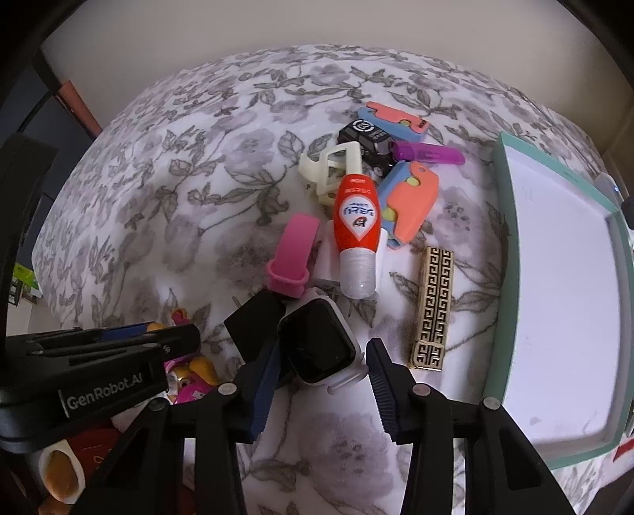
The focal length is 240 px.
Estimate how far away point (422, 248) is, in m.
0.169
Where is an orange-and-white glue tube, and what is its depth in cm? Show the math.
Location: (357, 211)
Endpoints: (335, 236), (379, 236)
Span in pixels = 379 - 335 = 44 px
Actual span ~ 2.4 cm
Distance from the camera = focal length * actual span / span in pixels = 240 * 2.4 / 44 = 13.1 cm
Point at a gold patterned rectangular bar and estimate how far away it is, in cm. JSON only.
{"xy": [436, 270], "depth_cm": 14.7}
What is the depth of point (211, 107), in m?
0.283
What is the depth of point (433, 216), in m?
0.176
